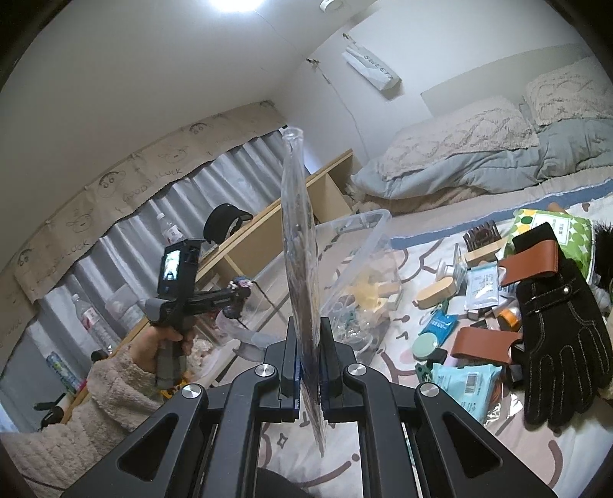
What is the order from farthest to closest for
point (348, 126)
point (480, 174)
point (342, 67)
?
point (348, 126) > point (342, 67) > point (480, 174)

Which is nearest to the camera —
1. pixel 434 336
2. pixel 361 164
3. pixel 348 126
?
pixel 434 336

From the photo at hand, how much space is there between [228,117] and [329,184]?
2.394ft

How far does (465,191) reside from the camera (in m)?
0.668

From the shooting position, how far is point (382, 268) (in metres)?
0.472

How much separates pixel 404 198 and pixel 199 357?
3.109ft

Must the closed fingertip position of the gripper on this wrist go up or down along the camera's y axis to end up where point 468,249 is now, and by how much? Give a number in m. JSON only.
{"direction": "up", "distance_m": 0.069}

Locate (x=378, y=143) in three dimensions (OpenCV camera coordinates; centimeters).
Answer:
(40.0, -69.2, 118.8)

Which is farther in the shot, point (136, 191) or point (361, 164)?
point (361, 164)

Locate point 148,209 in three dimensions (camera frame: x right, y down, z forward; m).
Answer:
(-0.715, -0.245, 0.862)

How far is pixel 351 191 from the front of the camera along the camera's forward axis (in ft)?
4.640

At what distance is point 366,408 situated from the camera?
0.059 metres

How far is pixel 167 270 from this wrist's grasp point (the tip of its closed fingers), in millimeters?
270

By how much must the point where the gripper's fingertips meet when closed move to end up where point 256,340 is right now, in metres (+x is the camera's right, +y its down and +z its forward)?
(-0.079, 0.077, 0.206)

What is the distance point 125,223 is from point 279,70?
114.2cm

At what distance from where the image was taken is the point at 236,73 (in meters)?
0.823

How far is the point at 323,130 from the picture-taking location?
131.0 cm

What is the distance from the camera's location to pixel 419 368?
322 millimetres

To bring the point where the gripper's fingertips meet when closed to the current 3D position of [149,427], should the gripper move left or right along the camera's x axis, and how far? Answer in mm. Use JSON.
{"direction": "left", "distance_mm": 46}

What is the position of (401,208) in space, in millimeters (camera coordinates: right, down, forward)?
(377, -226, 895)

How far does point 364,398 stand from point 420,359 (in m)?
0.348

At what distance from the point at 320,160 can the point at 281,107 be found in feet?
1.543

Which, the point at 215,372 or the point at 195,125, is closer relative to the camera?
the point at 215,372

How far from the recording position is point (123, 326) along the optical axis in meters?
0.564

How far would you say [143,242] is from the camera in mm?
836

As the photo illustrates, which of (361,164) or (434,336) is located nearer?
(434,336)

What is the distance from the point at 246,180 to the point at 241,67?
61.3 cm
